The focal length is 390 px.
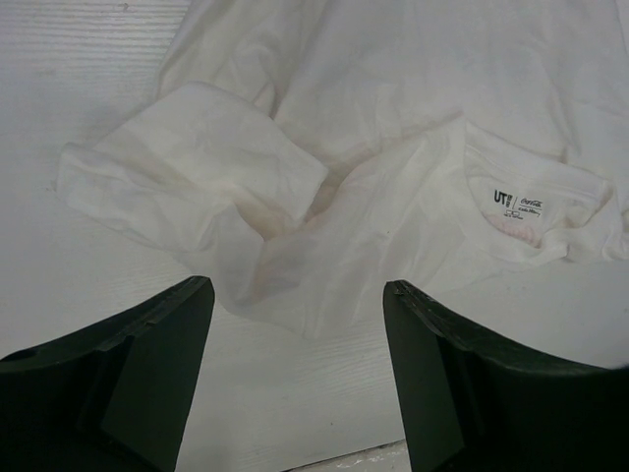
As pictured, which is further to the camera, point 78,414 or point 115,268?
point 115,268

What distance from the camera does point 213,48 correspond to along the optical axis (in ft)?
0.813

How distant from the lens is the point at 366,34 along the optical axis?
0.239 m

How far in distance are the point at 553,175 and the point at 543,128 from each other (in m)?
0.042

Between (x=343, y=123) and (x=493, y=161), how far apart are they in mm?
139

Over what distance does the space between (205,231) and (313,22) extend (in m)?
0.156

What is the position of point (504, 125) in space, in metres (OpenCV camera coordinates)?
(0.155, -0.093, 0.303)

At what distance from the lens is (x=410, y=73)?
0.270m

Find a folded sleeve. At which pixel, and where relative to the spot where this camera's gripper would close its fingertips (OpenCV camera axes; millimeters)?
(198,167), offset (-65, -64, 91)

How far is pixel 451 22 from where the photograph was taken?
0.261 meters

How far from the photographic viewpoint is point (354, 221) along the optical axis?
25.2 centimetres

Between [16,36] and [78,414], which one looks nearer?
[78,414]

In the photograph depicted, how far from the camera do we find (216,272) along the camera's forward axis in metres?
0.234

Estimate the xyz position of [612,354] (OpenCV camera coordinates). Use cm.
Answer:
(33.5, 12.5, 42.1)

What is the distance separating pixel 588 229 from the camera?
330 millimetres

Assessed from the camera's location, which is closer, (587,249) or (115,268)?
(115,268)

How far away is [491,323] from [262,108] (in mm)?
289

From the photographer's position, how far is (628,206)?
355 millimetres
